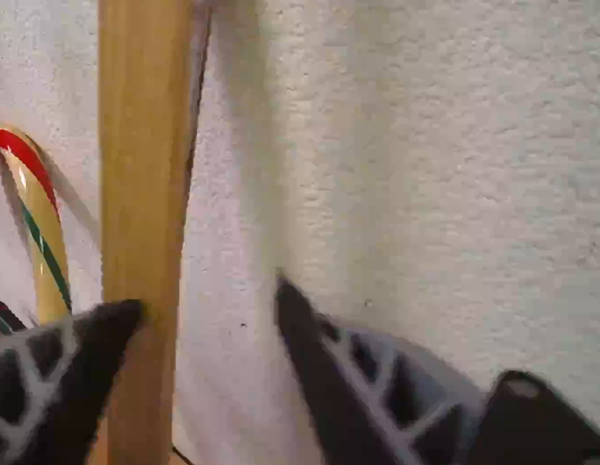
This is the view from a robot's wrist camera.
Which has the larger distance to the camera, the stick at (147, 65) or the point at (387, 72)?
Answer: point at (387, 72)
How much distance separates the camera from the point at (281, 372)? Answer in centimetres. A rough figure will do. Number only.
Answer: 25
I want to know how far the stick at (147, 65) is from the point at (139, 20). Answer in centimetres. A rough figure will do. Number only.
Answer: 1
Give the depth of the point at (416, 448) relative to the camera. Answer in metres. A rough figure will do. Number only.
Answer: 0.08
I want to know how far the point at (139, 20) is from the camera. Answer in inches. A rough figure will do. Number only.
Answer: 4
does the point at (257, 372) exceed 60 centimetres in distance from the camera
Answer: Nope
